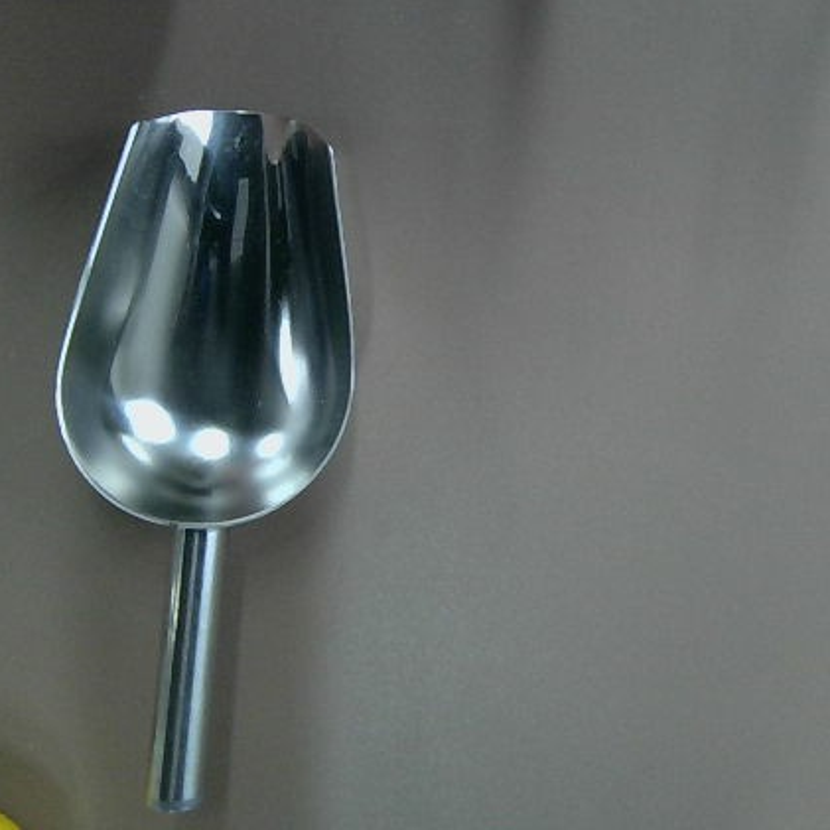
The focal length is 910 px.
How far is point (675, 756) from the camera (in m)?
0.373
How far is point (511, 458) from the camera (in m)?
0.356
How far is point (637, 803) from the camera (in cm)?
37.4
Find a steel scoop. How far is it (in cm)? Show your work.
Location: (209, 357)
Edges: (58, 419), (305, 487)
Apparent span = sqrt((305 - 58)^2 + (487 - 419)^2) = 256 px
Real span: about 8.3 cm
Distance = focal length * real span / apparent span = 910 * 8.3 / 256 = 29.5 cm
